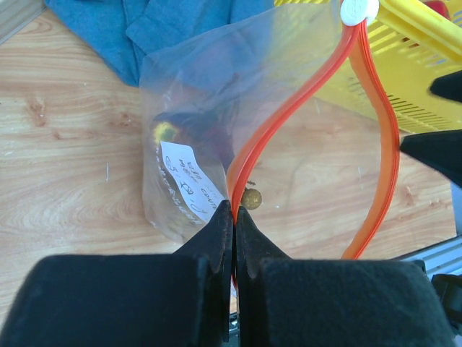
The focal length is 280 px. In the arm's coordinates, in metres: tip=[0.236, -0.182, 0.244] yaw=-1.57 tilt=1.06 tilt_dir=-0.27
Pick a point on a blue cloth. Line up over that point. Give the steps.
Blue cloth: pixel (125, 30)
Spot straight below the gripper: (156, 209)
Gap right in the image: about -0.054 m
Gap up in the image: about 0.206 m
Image right, in the arm's axes = (cos(yaw), sin(yaw)) = (cos(-1.57), sin(-1.57)) = (0.001, -1.000)
Image up, in the arm's axes = (-sin(yaw), cos(yaw)) = (1.000, 0.001)
Move = gap right * image right + gap up * image up = -0.054 * (0.001, -1.000) + 0.206 * (1.000, 0.001) = (0.206, 0.054) m
Goal = tip + move = (0.236, -0.182) + (0.206, 0.054) = (0.442, -0.128) m
Distance to move = sqrt(0.206^2 + 0.054^2) = 0.213 m
Lined up before moving (within 0.02 m)? 0.213 >= 0.02, so no
